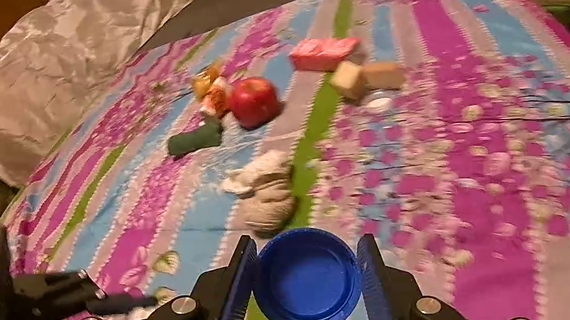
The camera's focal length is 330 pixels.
(1) Turn the image a quarter turn counterclockwise. Which of the blue lid or the apple would then be further left?
Solution: the apple
(2) Is the sign of range_to(the apple) minus range_to(the blue lid) negative or positive?
Solution: positive
(3) If someone denied that the apple is nearer the camera than the blue lid, would they be wrong or right?
Solution: right
